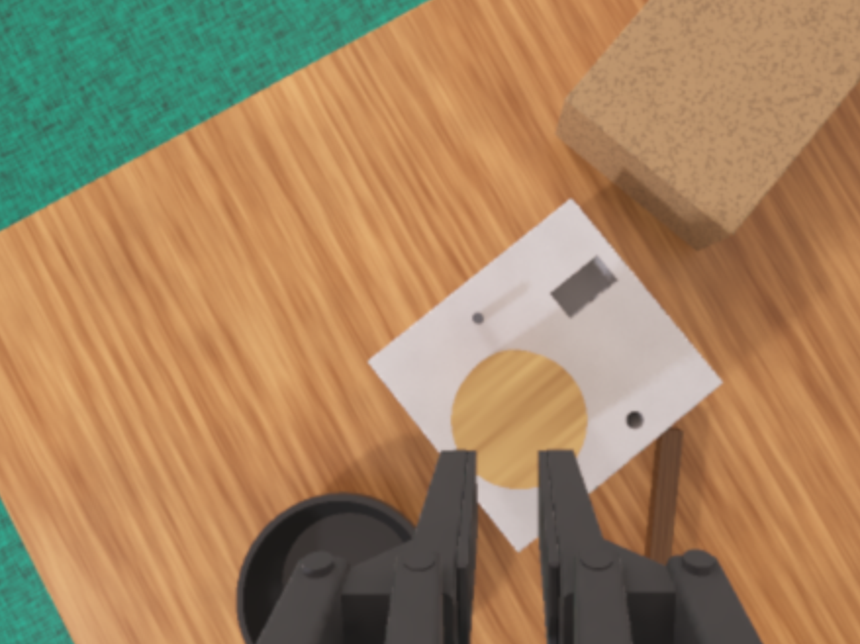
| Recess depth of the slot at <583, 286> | 2.4 cm |
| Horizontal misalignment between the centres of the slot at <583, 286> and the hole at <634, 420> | 5.5 cm |
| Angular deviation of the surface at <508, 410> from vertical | 90° |
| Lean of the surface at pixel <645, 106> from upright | 90° |
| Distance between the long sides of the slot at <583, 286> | 1.3 cm |
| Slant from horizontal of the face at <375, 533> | 1° |
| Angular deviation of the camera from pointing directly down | 5° |
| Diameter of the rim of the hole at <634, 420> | 0.7 cm |
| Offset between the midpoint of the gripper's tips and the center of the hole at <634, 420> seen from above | 5.1 cm |
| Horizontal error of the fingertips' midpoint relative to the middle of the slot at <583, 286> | 6.1 cm |
